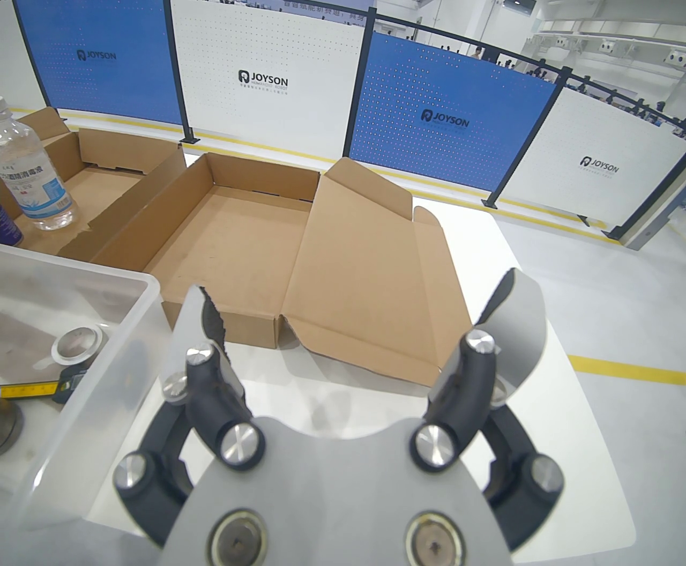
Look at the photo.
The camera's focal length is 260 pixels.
Is the gap between the camera and the point at <624, 239> smaller than 200 inches?
A: No
B: Yes
B

How far from the camera would you say the point at <528, 190> is?
A: 133.9 inches
B: 63.7 inches
C: 92.3 inches
D: 43.9 inches
C

Compute the depth of the point at <443, 218> in camera coordinates.
A: 43.0 inches
B: 22.1 inches
B

Nearer to camera: the point at <431, 179>, or the point at <590, 511>?
A: the point at <590, 511>
B: the point at <431, 179>
A

What's farther from the viewpoint: the point at <481, 415> or the point at <96, 494>?
A: the point at <481, 415>
B: the point at <96, 494>
B

How far off is the point at <96, 494> from the point at <528, 190>?
A: 31.1 inches
B: 61.3 inches
C: 120.8 inches
C

